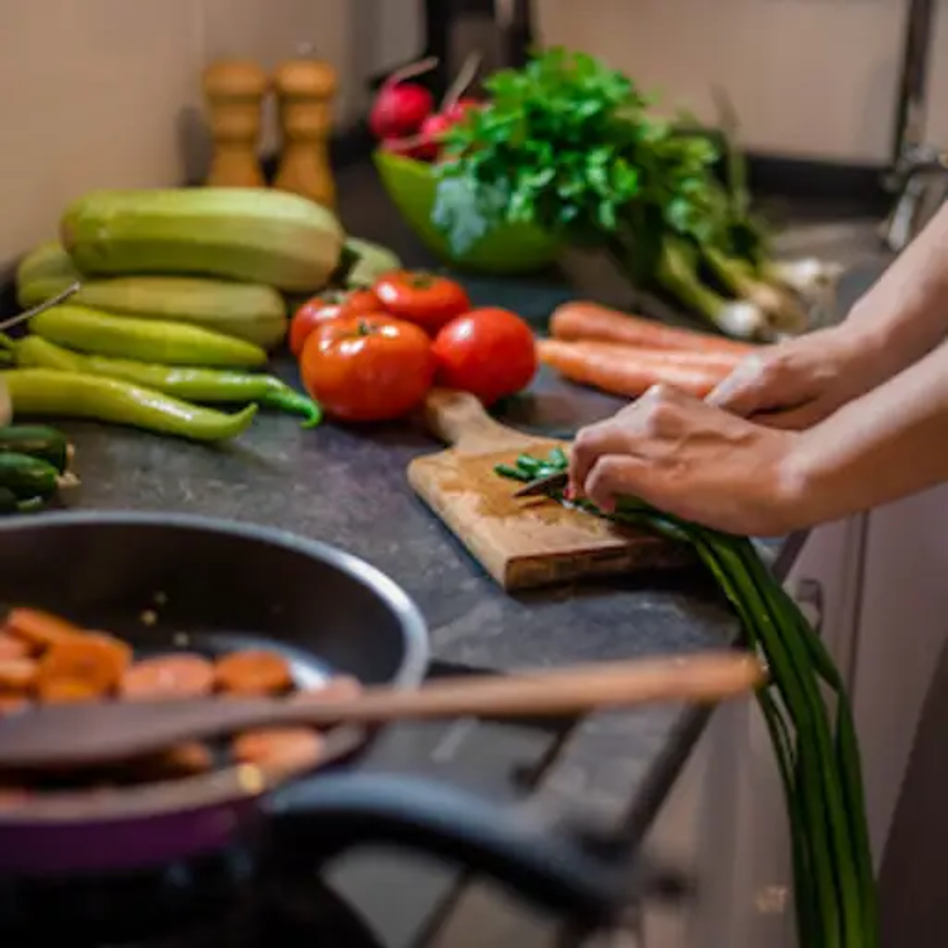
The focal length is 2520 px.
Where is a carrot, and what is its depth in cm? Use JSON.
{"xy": [634, 330], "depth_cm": 174.4}
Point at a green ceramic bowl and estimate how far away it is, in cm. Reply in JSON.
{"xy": [486, 250], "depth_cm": 190.4}
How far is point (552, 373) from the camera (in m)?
1.741
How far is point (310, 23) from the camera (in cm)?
215.4
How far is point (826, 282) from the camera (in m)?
1.895
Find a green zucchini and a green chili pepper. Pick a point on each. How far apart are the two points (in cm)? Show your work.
Green zucchini: at (204, 236), depth ≈ 169.2 cm
Green chili pepper: at (173, 380), depth ≈ 161.1 cm
Offset in the image plane ≈ 10.1 cm
Depth offset = 169.2 - 161.1 = 8.1 cm
Distance = √(offset in the image plane² + depth offset²) = √(10.1² + 8.1²) = 12.9 cm
